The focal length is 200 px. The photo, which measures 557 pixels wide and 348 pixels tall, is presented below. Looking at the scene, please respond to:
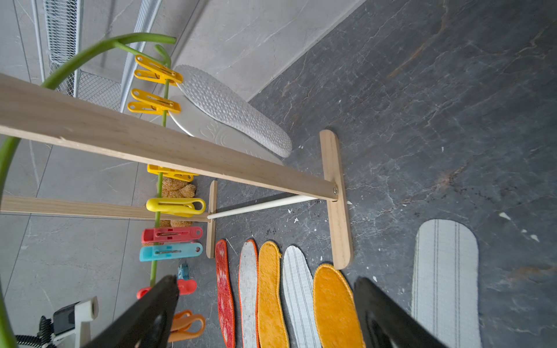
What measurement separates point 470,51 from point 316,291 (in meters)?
0.376

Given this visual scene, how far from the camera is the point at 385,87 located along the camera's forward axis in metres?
0.306

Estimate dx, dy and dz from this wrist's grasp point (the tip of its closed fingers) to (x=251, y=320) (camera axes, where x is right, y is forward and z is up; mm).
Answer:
(-36, 320, -239)

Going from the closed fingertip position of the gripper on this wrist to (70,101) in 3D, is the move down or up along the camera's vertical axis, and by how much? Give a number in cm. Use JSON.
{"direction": "up", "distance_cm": 9.1}

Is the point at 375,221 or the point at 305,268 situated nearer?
the point at 375,221

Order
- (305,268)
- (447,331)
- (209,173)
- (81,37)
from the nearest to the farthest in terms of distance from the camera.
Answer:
(209,173), (447,331), (305,268), (81,37)

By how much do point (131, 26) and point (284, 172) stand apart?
462 mm

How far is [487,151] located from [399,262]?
154 mm

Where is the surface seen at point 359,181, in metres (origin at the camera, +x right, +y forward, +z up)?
(0.146, 0.310, -0.010)

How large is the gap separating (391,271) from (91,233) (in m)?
0.874

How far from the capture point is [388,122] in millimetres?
295

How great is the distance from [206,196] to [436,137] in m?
0.620

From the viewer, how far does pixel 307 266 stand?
1.144ft

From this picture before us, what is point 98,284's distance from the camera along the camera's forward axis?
646 millimetres

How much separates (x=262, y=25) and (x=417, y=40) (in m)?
0.295

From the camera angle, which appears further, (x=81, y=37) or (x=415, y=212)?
(x=81, y=37)

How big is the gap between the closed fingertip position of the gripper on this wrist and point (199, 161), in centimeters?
10.9

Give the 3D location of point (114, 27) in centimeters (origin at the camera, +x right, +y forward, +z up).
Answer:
(-32.8, 41.5, 29.2)

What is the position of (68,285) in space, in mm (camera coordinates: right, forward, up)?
(-617, 603, -322)

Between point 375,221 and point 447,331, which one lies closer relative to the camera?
point 447,331

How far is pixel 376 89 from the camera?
31.7cm

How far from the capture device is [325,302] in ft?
1.016

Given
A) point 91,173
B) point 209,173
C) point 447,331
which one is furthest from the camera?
point 91,173

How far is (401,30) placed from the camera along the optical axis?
303 mm

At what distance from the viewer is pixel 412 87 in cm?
27.9

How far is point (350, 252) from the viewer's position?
0.292m

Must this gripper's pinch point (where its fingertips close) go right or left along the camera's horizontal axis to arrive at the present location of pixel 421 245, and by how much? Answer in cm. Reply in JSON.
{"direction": "right", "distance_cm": 18.9}
